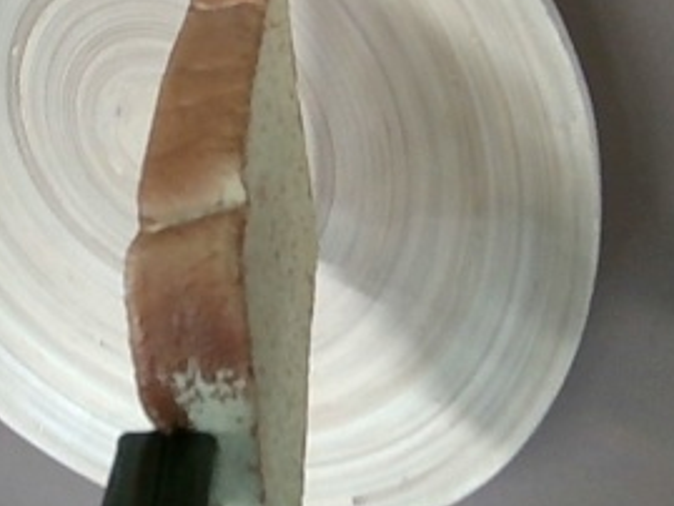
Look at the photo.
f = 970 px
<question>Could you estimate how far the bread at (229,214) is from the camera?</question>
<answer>About 16.2 cm.</answer>
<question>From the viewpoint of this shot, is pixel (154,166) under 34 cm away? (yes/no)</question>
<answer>Yes.</answer>
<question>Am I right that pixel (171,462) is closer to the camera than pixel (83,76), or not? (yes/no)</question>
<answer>Yes.</answer>
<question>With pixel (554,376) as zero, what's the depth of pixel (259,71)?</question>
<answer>About -9.8 cm.</answer>
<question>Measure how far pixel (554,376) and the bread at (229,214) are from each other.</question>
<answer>About 15.4 cm.</answer>
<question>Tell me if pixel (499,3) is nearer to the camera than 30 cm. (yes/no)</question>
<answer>Yes.</answer>
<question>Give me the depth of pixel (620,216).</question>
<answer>About 29.4 cm.</answer>
